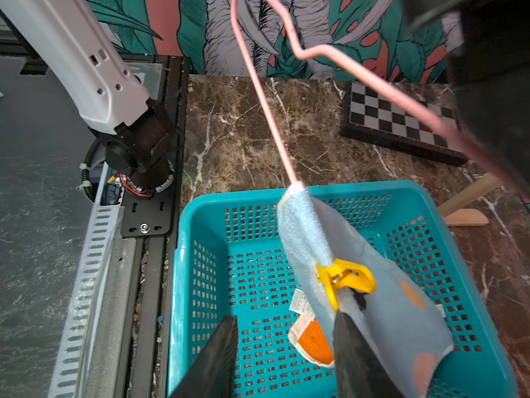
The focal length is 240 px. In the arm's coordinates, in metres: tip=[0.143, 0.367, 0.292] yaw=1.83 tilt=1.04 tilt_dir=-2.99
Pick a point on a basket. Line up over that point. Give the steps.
Basket: pixel (233, 275)
Going straight down, the gripper lands at: (247, 346)
Gap right in the image ≈ -0.027 m
Gap up in the image ≈ 0.085 m
Image right, in the arm's axes = (cos(yaw), sin(yaw)) = (cos(1.83), sin(1.83)) = (-0.256, 0.967)
Image up, in the arm's axes = (-sin(yaw), cos(yaw)) = (-0.967, -0.256)
Move = gap right · image right + gap up · image up = -0.027 · (-0.256, 0.967) + 0.085 · (-0.967, -0.256) = (-0.075, -0.048) m
Target = tip + move = (0.143, 0.367) + (-0.075, -0.048) = (0.068, 0.319) m
Length of the move = √((-0.075)² + (-0.048)²) = 0.089 m
Lined up before moving (within 0.02 m)? 0.089 ≥ 0.02, so no
